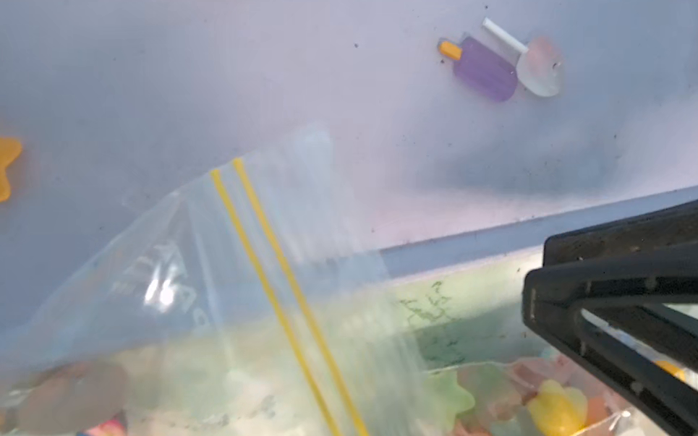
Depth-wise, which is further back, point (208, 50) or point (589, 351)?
Point (208, 50).
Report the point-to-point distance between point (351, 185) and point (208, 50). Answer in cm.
6.0 cm.
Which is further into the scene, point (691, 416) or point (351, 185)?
Point (351, 185).
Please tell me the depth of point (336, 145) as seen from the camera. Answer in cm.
16.7 cm.
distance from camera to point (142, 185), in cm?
14.9 cm.
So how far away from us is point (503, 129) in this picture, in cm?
18.8 cm.
